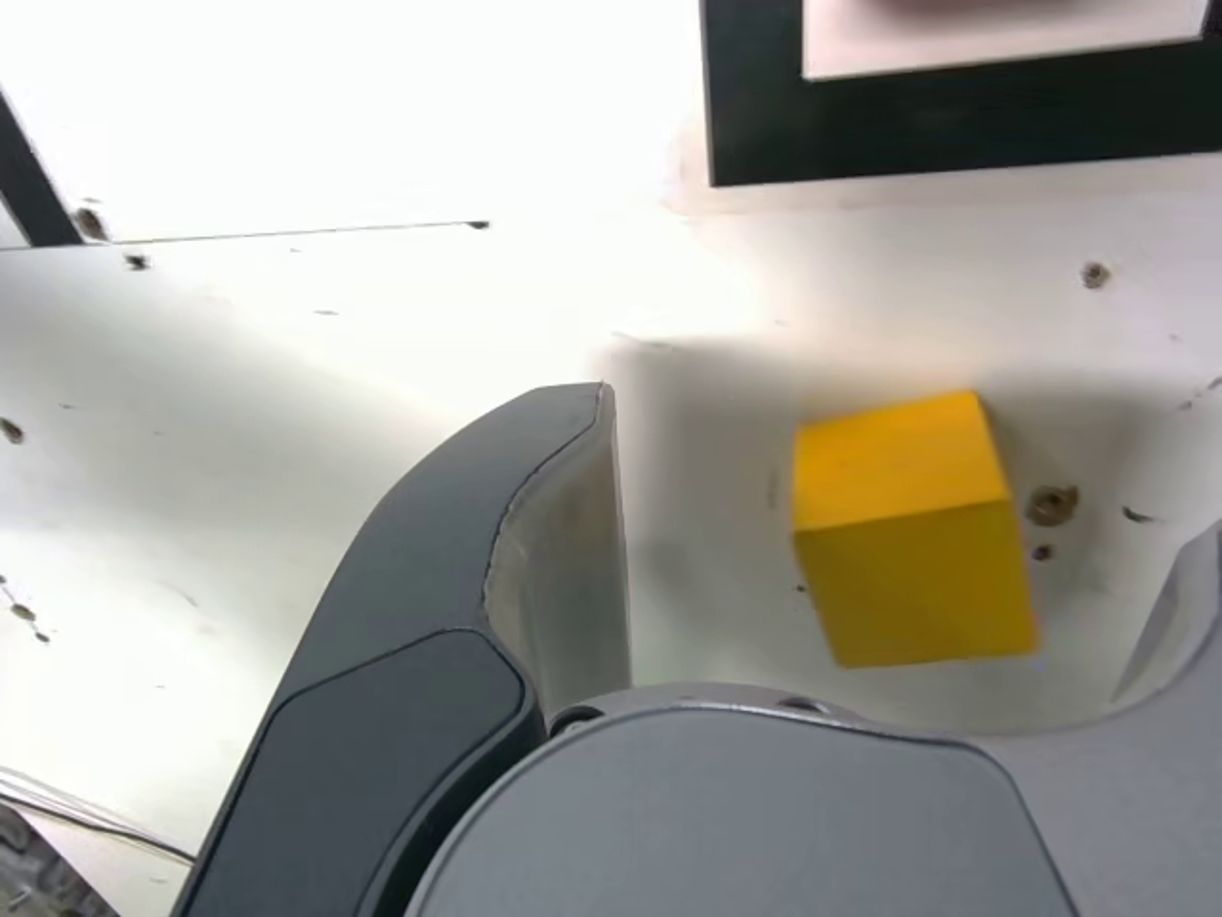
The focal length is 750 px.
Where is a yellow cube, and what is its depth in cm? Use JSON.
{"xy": [915, 530], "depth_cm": 13.5}
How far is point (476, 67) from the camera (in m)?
0.149
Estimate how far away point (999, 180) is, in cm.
13.7
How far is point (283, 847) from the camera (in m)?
0.061
